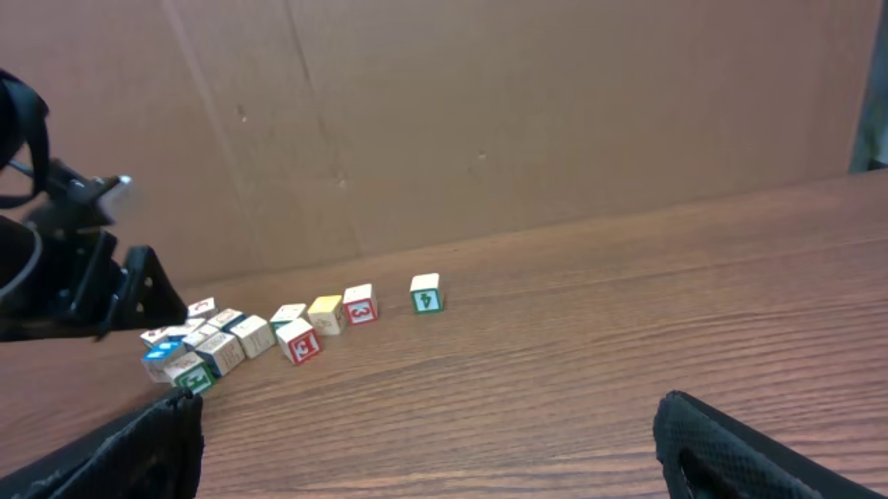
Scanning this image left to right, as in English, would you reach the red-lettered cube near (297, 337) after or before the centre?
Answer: Before.
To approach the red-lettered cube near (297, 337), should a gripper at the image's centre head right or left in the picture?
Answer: Left.
